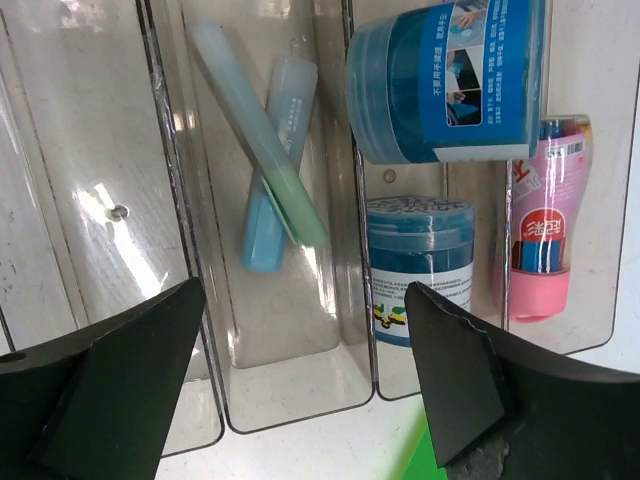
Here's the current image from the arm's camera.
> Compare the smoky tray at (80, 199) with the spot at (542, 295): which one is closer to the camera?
The smoky tray at (80, 199).
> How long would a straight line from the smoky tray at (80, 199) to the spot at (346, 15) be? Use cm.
About 16.2 cm.
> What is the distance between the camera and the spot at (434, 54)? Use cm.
About 14.0 cm.
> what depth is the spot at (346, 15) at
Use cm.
About 16.1 cm.
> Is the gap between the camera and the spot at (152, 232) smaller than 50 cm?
Yes.
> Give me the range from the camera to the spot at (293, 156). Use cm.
About 21.6 cm.
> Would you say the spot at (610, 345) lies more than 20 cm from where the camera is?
Yes.
